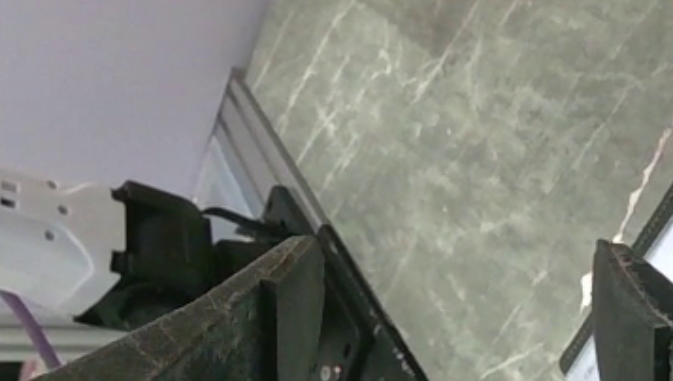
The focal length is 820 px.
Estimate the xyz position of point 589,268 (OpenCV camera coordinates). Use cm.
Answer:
(11.1, 3.5, 34.8)

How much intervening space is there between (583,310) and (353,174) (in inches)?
9.72

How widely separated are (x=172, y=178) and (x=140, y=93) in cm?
9.8

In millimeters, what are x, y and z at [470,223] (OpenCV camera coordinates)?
(72, 18, 434)

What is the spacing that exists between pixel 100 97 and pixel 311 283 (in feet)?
2.269

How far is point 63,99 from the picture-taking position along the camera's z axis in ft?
2.587

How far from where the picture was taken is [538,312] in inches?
14.77

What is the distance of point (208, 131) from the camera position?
847mm

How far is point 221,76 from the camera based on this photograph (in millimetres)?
821

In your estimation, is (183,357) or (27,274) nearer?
(183,357)

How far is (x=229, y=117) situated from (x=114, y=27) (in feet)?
0.424

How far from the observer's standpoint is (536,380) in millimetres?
371

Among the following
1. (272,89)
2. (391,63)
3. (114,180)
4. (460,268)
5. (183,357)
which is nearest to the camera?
(183,357)

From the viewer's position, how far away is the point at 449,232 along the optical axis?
0.453 metres

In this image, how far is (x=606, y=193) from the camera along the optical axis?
344 millimetres

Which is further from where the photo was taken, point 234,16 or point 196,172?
point 196,172

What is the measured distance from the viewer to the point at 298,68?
0.683 metres

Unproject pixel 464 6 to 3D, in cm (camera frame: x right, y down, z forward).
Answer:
(7.5, -10.7, 46.7)

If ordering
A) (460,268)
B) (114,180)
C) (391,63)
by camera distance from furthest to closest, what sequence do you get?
1. (114,180)
2. (391,63)
3. (460,268)

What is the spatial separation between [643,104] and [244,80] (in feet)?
1.746

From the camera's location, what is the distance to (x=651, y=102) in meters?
0.327

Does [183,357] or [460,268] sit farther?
[460,268]

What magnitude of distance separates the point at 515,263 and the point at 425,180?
0.103 m
